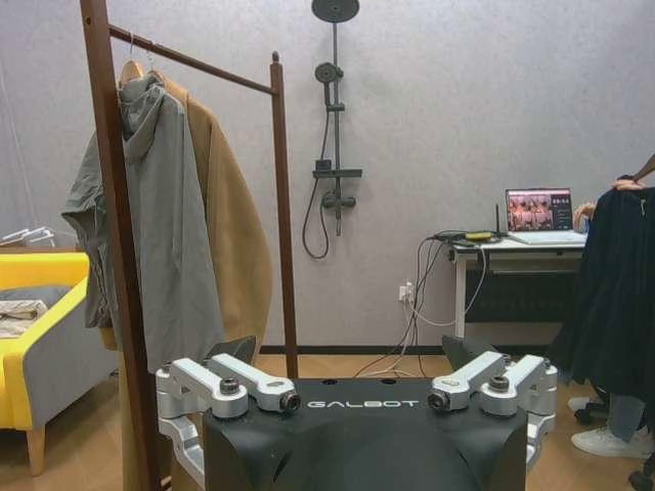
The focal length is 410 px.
Tell me the distance from the camera to the spot at pixel column 543, row 243. Report lengths in m. Leave out the unit. Answer: 1.85
Tell me the distance from the camera to the spot at pixel column 16, row 311. Report lengths in m. Leave out the unit. Answer: 1.83
Tell me the distance from the camera to the spot at pixel column 518, row 170. Report lengths in m. Leave out the unit. Answer: 2.25
Tell me the distance from the camera to the spot at pixel column 179, row 313. Report lengths in m. Leave out the unit. Answer: 0.92
Tell me the distance from the camera to the spot at pixel column 600, row 162. Report lengths in m. Leave out the unit. Answer: 2.21
